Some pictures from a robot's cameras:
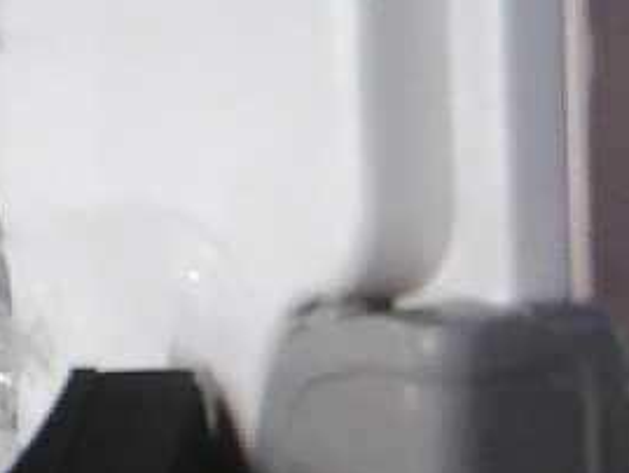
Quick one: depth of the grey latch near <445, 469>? 8.9 cm.
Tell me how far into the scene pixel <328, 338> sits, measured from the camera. 10.1 cm.
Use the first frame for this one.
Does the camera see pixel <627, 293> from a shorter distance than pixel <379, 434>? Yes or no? No.
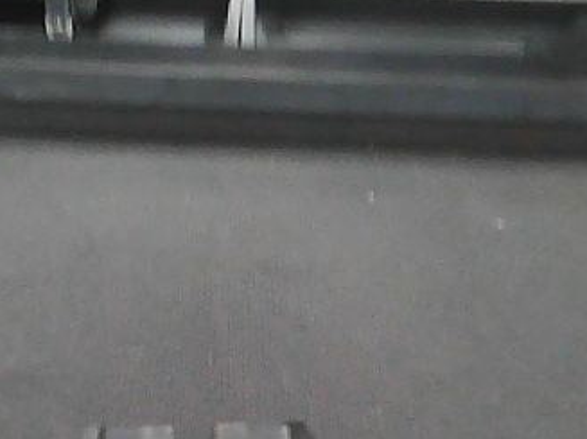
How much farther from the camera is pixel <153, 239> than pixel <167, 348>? 14.7 cm.
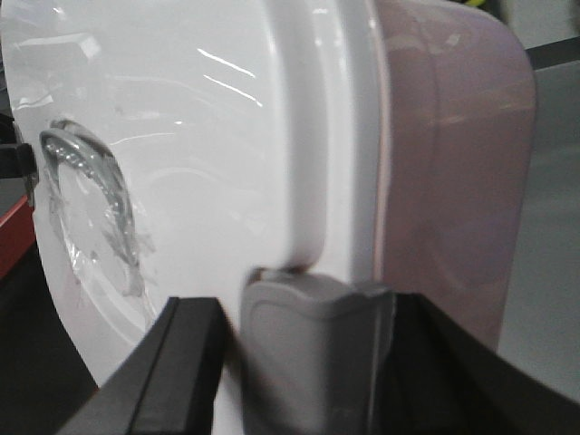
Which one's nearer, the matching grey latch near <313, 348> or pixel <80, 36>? The matching grey latch near <313, 348>.
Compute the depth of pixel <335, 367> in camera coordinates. 8.3 cm.
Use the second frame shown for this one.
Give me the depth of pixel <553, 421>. 58.2 cm.
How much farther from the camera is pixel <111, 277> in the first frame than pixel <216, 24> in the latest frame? 3.9 cm.
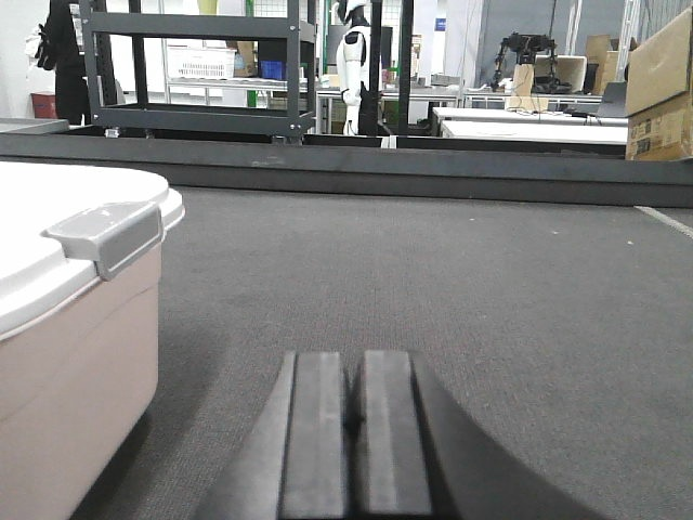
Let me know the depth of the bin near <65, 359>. 23.5 cm.
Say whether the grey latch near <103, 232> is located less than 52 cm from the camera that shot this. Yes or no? Yes.
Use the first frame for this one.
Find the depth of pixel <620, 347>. 9.2 cm.
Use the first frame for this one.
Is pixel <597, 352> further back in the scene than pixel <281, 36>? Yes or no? No.
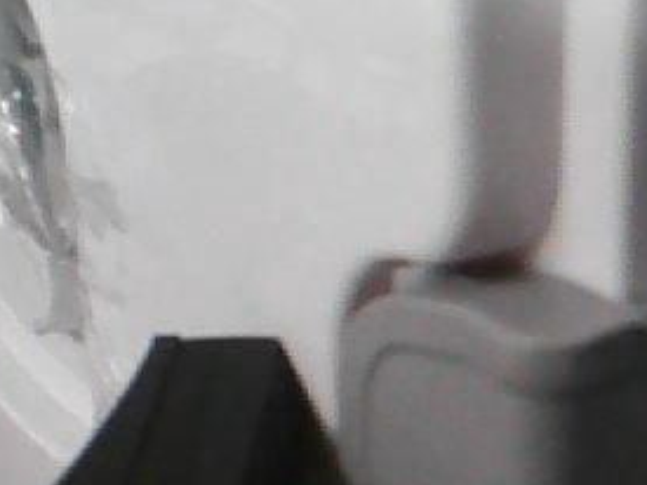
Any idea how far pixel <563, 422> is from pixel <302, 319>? 3.8 cm.
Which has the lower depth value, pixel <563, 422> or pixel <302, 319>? Pixel <563, 422>.
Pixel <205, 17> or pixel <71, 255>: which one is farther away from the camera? Pixel <71, 255>.
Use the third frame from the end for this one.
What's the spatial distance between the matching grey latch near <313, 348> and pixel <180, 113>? 6.8 cm.
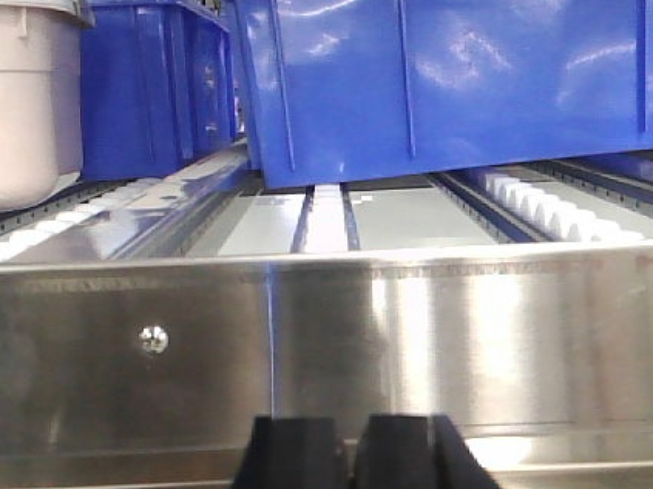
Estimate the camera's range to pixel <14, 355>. 23.9 cm.
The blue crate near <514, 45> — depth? 59.7 cm.
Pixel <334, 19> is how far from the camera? 59.4 cm.
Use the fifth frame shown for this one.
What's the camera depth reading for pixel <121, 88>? 13.3 cm.
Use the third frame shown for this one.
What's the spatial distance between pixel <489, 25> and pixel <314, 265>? 8.0 cm.
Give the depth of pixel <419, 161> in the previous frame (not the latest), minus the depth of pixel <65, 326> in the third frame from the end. -13.2 cm.
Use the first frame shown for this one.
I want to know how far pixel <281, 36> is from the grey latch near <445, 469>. 4.6 cm.
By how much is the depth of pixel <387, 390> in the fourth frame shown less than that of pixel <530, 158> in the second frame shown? 90.0 cm.
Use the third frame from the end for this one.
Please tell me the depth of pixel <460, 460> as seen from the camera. 7.6 cm.
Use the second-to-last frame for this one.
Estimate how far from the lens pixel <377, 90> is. 9.2 cm.
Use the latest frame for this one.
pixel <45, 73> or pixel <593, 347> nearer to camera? Pixel <593, 347>.
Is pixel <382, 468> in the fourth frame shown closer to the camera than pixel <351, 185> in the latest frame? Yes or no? Yes.
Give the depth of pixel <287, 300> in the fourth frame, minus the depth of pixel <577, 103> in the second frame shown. -43.3 cm.
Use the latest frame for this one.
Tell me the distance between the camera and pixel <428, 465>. 9.7 cm.
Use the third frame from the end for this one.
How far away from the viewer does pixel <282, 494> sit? 7.3 cm.
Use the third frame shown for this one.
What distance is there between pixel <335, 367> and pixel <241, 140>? 5.0 cm.
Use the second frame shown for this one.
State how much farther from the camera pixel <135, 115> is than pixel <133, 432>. 83.6 cm.
